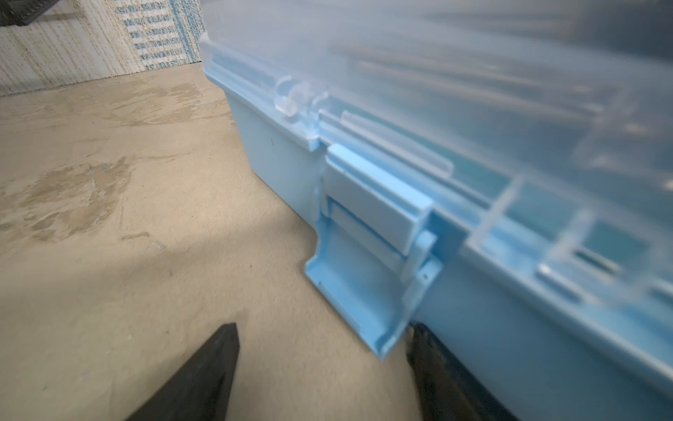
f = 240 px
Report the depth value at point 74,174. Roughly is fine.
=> ~19 centimetres.
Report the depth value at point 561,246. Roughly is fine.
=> ~5 centimetres.
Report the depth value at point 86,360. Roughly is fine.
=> ~10 centimetres.
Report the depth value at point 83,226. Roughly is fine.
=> ~15 centimetres.
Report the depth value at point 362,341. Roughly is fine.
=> ~10 centimetres.
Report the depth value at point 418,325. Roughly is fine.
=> ~9 centimetres.
